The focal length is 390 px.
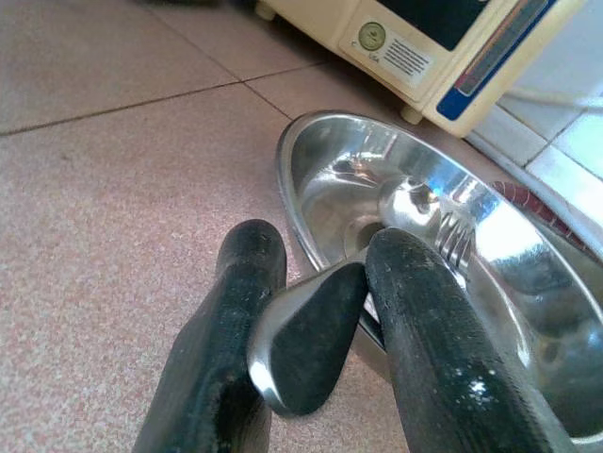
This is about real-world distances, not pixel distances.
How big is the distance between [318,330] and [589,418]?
0.11 meters

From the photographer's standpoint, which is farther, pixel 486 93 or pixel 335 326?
pixel 486 93

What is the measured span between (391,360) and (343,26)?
10.95 inches

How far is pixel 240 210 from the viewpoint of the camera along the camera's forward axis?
153 millimetres

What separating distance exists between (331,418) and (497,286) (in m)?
0.14

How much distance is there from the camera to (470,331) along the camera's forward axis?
0.06 meters

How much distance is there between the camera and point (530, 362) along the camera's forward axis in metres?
0.17

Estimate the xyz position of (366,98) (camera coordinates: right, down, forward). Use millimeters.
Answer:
(54, -108, 323)

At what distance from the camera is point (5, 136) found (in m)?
0.12

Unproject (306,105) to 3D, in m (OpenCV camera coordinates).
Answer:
(0.002, -0.081, 0.255)

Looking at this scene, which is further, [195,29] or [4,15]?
[195,29]

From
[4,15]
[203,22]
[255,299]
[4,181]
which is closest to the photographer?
[255,299]

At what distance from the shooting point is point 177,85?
19.6 cm

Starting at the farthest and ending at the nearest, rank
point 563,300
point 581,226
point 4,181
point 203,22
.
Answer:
point 581,226 > point 203,22 > point 563,300 > point 4,181

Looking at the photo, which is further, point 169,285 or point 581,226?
point 581,226

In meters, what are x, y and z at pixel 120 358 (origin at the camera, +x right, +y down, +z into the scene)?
(-0.046, 0.033, 0.095)

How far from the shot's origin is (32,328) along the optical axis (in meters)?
0.09

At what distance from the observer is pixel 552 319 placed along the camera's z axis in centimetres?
18.9

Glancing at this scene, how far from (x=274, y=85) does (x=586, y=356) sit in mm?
226

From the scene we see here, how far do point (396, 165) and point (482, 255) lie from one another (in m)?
0.07

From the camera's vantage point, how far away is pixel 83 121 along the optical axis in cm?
14.6

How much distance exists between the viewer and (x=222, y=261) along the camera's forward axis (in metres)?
0.09

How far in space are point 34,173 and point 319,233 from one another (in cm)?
11.0
